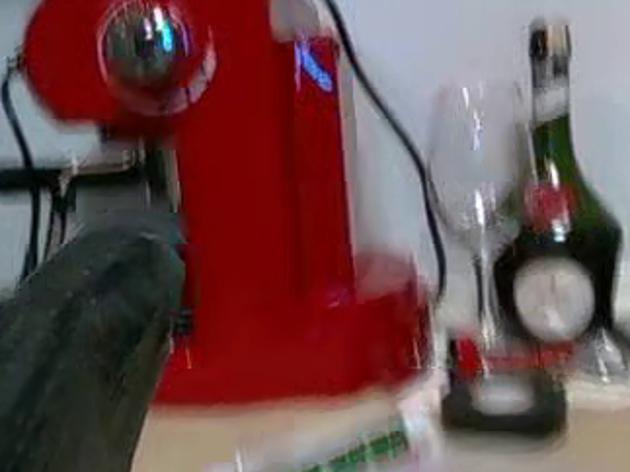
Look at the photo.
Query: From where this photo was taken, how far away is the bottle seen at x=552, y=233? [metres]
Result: The camera is 0.544 m from the bottle seen at x=552, y=233.
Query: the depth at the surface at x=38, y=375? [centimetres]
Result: It's roughly 6.6 cm from the lens.
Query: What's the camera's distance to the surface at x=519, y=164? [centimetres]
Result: About 56.9 cm.
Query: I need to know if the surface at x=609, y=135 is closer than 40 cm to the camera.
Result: no
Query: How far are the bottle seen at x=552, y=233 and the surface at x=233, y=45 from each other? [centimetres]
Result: roughly 25.4 cm
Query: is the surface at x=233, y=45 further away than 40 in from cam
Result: no
